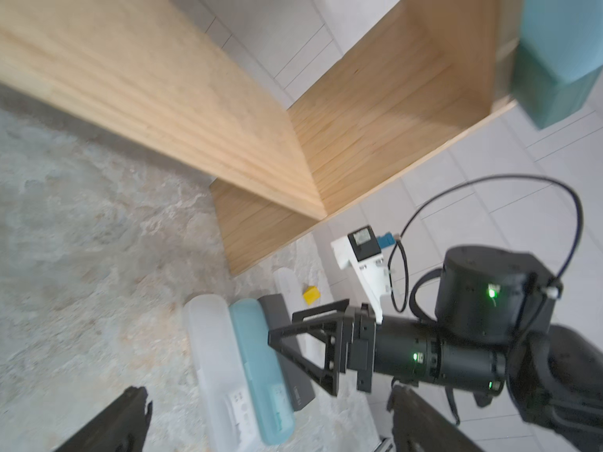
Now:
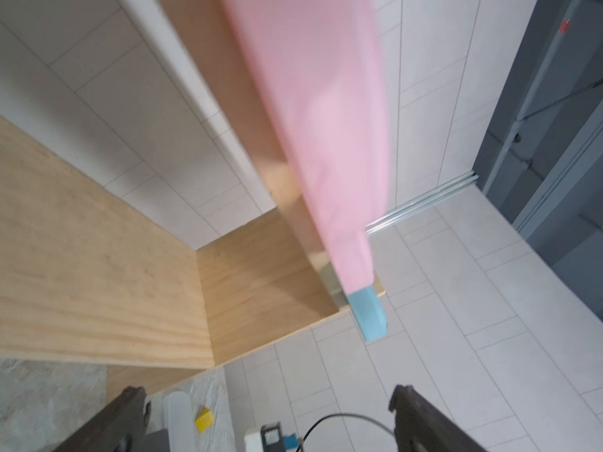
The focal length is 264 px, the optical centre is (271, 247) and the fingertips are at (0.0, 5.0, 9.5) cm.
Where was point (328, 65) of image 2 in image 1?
out of view
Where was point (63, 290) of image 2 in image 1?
[186, 101]
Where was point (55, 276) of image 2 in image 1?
[176, 86]
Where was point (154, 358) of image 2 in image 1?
[276, 189]
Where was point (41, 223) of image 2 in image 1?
[150, 34]
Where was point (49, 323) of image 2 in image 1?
[184, 124]
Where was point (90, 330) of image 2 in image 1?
[218, 144]
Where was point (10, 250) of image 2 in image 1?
[133, 49]
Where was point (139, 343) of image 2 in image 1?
[260, 172]
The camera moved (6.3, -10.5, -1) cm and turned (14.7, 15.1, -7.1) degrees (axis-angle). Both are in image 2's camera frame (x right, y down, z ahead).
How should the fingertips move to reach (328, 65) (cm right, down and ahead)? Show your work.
Same point in image 1: out of view, so can't triangulate
Estimated depth ≈ 5.5 cm
Right of the camera ≈ 1.2 cm
Down from the camera ≈ -3.5 cm
From the fingertips = (right, down, depth) - fingertips = (1.2, -3.5, 5.5) - (0.0, 5.0, 9.5) = (1.2, -8.5, -4.0) cm
Between the fingers? no
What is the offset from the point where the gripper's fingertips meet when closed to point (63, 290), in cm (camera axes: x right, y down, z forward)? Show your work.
Same point in image 1: (186, 101)
Lens distortion: small, but non-square pixels can throw off triangulation
Estimated depth ≈ 23.3 cm
Right of the camera ≈ -18.3 cm
Down from the camera ≈ 3.5 cm
From the fingertips = (right, down, depth) - fingertips = (-18.3, 3.5, 23.3) - (0.0, 5.0, 9.5) = (-18.3, -1.5, 13.8) cm
Between the fingers? no
